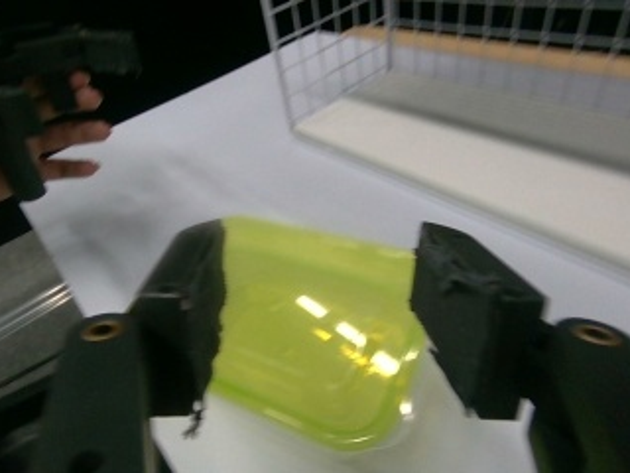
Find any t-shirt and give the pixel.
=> I can't spot any t-shirt.
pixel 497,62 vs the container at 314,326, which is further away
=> pixel 497,62
